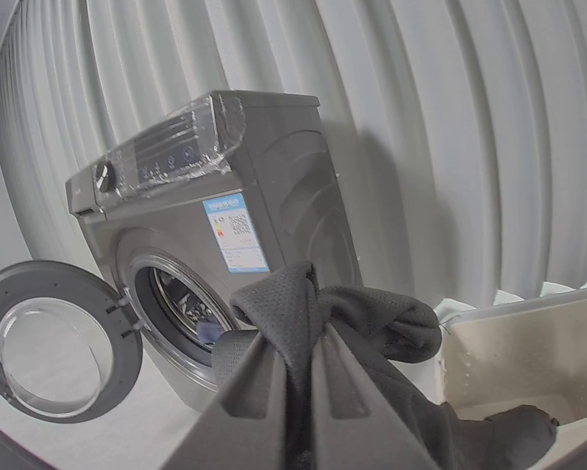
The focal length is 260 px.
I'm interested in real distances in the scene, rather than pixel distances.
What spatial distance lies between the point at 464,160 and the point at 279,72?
25.59 inches

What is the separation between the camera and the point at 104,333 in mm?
566

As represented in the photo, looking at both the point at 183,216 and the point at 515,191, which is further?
the point at 515,191

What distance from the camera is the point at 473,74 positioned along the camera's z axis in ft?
1.74

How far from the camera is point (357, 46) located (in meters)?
0.60

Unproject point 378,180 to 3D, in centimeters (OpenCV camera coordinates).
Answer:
(27.3, -17.0, 79.2)

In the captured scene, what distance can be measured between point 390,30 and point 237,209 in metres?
0.71

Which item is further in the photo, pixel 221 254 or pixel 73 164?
pixel 73 164

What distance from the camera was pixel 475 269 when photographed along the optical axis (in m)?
0.79

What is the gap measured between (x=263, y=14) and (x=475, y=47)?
0.67 m

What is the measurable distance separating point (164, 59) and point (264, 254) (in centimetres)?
101.8

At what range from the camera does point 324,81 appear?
695 millimetres

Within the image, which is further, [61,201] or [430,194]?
[61,201]

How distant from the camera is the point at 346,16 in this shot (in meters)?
0.57

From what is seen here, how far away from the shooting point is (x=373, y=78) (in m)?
0.63

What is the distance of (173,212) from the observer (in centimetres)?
37.4

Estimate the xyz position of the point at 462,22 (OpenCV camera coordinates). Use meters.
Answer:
(0.476, -0.556, 0.475)
